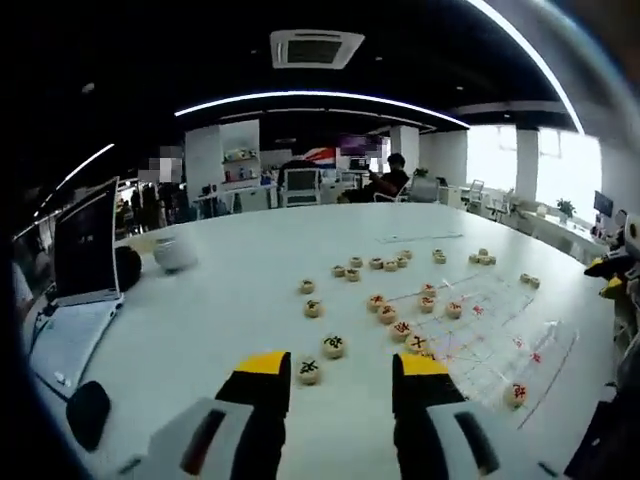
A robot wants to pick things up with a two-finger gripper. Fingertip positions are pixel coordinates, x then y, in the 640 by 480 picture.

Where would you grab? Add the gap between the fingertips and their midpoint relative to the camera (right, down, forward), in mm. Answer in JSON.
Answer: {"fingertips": [[410, 302], [440, 309]], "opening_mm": 46, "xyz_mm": [127, 67, 273]}

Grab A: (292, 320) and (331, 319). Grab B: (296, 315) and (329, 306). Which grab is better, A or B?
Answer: B

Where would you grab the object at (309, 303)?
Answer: [[297, 309], [328, 311]]

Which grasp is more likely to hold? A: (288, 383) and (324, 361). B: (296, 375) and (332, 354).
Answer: A

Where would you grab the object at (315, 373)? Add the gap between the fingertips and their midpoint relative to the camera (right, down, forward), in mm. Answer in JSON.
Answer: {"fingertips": [[286, 375], [330, 370]], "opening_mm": 42, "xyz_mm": [-26, 110, 180]}

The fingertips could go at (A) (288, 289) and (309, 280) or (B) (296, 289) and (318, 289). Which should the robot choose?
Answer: B

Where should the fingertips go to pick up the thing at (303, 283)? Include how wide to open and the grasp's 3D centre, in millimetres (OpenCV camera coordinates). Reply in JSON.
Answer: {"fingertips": [[294, 289], [321, 287]], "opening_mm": 43, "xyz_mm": [-43, 46, 324]}

